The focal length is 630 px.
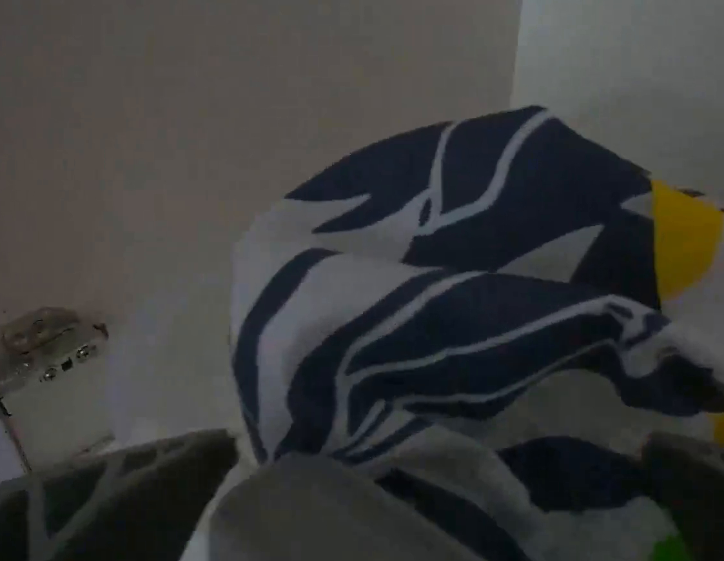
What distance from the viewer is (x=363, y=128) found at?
49.4cm

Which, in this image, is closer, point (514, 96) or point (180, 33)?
point (180, 33)

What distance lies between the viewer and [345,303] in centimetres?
12.1

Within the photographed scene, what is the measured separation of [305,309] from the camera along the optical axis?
0.409 feet

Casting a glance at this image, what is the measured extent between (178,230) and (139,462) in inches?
13.31

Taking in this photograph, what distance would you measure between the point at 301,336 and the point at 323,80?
36.0 centimetres

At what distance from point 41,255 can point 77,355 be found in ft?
0.201

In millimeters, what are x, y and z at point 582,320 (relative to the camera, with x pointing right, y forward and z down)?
(41, 113, 8)

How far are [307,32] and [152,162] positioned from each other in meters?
0.136

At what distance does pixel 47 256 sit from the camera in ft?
1.175

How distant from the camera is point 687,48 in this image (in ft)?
1.573

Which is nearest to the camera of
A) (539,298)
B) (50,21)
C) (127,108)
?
(539,298)

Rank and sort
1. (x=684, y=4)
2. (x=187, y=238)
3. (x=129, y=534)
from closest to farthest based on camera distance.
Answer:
(x=129, y=534) < (x=187, y=238) < (x=684, y=4)

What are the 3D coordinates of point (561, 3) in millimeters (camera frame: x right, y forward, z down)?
(180, 543, -255)

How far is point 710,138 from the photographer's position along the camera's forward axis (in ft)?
1.620

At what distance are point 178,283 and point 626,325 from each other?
362 millimetres

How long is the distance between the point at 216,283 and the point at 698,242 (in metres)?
0.373

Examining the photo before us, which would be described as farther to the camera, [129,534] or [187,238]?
[187,238]

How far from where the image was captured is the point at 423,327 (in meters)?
0.116

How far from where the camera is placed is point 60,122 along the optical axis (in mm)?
335

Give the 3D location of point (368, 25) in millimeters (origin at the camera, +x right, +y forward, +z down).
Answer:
(2, 456, -188)

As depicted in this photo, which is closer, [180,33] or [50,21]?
[50,21]

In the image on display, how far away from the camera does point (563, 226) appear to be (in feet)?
0.416
